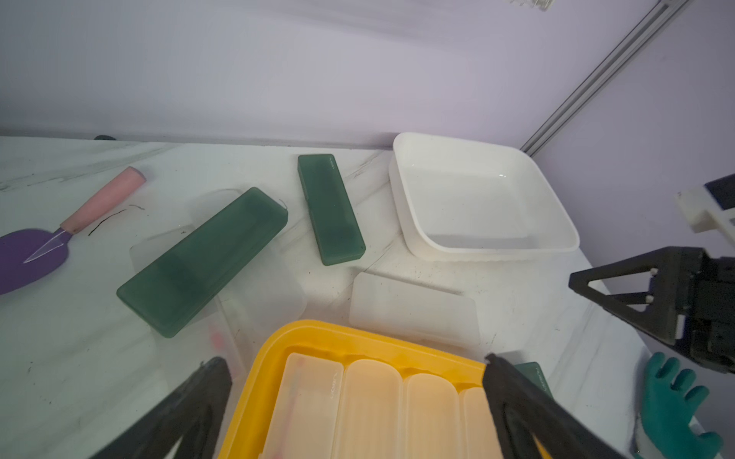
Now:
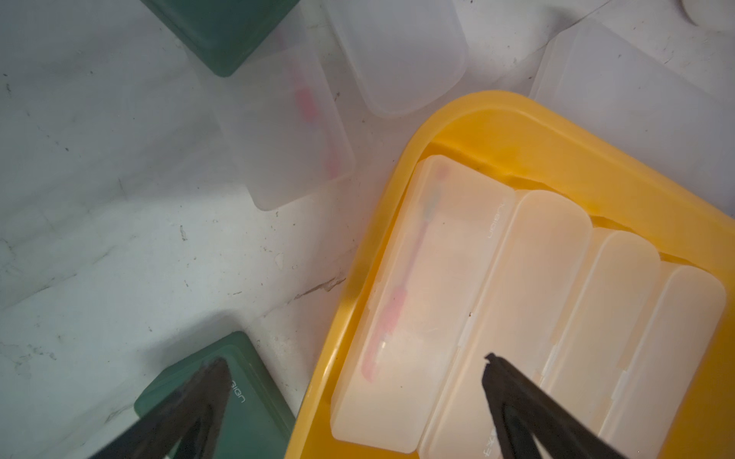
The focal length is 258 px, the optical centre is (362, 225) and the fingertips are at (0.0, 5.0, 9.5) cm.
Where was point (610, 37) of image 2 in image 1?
[374, 277]
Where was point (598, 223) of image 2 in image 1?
[404, 372]
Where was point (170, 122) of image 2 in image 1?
[129, 369]
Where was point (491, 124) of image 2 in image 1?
[309, 333]
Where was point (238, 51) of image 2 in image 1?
[180, 325]
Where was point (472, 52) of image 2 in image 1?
[311, 294]
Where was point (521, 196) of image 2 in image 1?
[347, 366]
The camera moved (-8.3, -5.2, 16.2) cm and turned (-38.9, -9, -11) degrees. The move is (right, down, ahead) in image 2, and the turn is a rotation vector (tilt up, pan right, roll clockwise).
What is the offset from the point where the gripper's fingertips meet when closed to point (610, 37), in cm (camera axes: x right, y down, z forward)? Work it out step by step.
Match in image 1: (374, 277)
Lens distortion: small
With the camera's turn undone = (374, 277) rotated by (38.9, 9, 11) degrees = (427, 97)
Shift in x = 427 - 610 = -183 px
Pixels from centre = 427 - 362 = 65 px
Depth = (focal length * move right - pixels from centre * move ahead) / shift = (258 * (-8.3) - 65 * 16.2) / (-183) = (-2141.4 - 1053) / (-183) = -3194.4 / (-183) = 17.5 cm
Right of the camera ~ 16.9 cm
Down from the camera ~ -12.1 cm
Offset = (right, down, depth) - fingertips = (16.9, -12.1, 17.5) - (0.0, 5.0, 9.5) = (16.9, -17.1, 8.0) cm
Between the fingers? no
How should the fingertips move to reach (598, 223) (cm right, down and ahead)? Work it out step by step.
Match in image 1: (404, 372)
Lens distortion: small
With the camera's turn undone = (404, 372) rotated by (38.9, 9, 11) degrees = (430, 194)
Shift in x = 430 - 598 = -168 px
Pixels from centre = 430 - 362 = 68 px
Depth = (focal length * move right - pixels from centre * move ahead) / shift = (258 * (-8.3) - 68 * 16.2) / (-168) = (-2141.4 - 1101.6) / (-168) = -3243 / (-168) = 19.3 cm
Right of the camera = (x - centre x) * depth / focal length = (598 - 362) * 19.3 / 258 = 17.7 cm
Down from the camera = (y - centre y) * depth / focal length = (223 - 225) * 19.3 / 258 = -0.1 cm
Offset = (right, down, depth) - fingertips = (17.7, -0.1, 19.3) - (0.0, 5.0, 9.5) = (17.7, -5.1, 9.8) cm
Between the fingers? no
